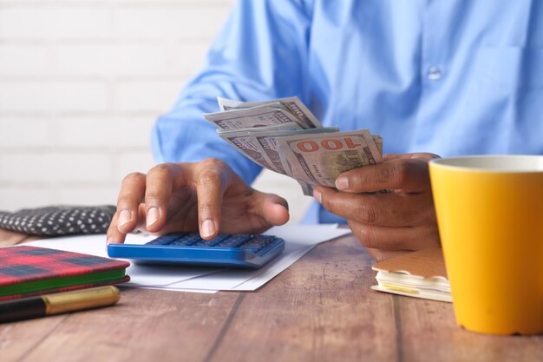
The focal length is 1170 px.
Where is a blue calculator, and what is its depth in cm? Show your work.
Position in the image: (203, 250)
Edge pixels: (107, 252), (283, 248)
Size in the image = √((283 - 107)² + (252 - 248)²) = 176 px
Physical size ≈ 13.9 cm
Depth = focal length × physical size / size in the image = 1170 × 13.9 / 176 = 92.4 cm
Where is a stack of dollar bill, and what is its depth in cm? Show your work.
Position in the image: (294, 141)
Edge pixels: (204, 115), (379, 161)
Size in the image = √((379 - 204)² + (161 - 115)²) = 181 px
Physical size ≈ 14.6 cm
Depth = focal length × physical size / size in the image = 1170 × 14.6 / 181 = 94.4 cm
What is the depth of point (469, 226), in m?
0.75
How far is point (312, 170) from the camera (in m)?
0.96
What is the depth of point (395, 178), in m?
0.95
